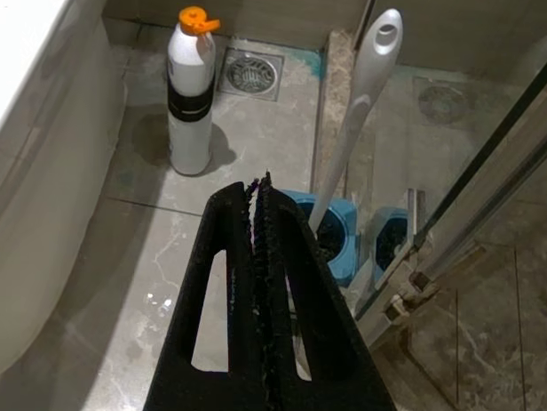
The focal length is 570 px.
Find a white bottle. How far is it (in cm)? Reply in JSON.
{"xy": [193, 42], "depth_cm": 65.9}
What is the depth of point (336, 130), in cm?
85.0
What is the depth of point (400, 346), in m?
0.740
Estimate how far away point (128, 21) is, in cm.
101.9
